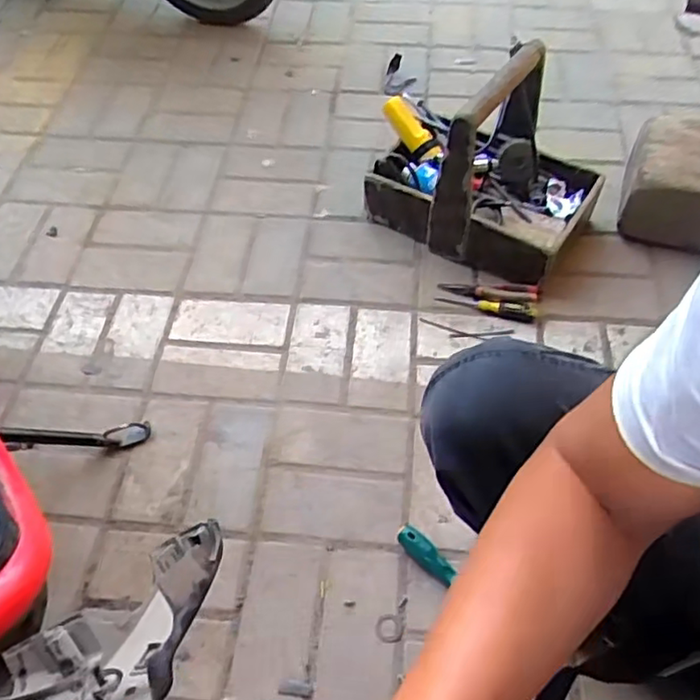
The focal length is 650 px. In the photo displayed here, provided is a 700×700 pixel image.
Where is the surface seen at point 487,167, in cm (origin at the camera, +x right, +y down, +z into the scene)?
(24.2, -32.0, 113.5)

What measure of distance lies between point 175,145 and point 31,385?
60.1 cm

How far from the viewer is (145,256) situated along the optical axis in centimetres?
114.3

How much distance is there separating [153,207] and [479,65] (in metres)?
0.857

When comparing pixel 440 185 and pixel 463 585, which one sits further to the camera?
pixel 440 185

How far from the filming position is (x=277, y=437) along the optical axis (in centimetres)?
93.1

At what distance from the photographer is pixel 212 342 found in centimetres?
102.9

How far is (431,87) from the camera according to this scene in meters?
1.478

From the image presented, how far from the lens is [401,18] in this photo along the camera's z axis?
67.51 inches

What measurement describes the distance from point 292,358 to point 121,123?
733 mm

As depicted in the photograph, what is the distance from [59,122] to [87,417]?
748 mm

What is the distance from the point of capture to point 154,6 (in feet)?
5.295

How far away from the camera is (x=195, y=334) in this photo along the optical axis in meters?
1.040

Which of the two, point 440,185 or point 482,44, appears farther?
point 482,44

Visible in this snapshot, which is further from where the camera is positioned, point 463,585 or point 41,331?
point 41,331

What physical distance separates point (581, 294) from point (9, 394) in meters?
0.912

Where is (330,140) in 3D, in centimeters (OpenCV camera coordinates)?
(-4.1, -43.9, 135.2)

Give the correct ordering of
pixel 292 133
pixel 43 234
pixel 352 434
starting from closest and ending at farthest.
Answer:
pixel 352 434
pixel 43 234
pixel 292 133

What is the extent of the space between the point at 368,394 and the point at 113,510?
392mm

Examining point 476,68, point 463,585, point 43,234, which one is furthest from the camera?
point 476,68

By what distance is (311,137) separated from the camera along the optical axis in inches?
53.07

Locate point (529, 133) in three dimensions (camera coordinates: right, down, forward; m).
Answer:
(0.309, -0.373, 1.115)

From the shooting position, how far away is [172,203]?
121.5cm
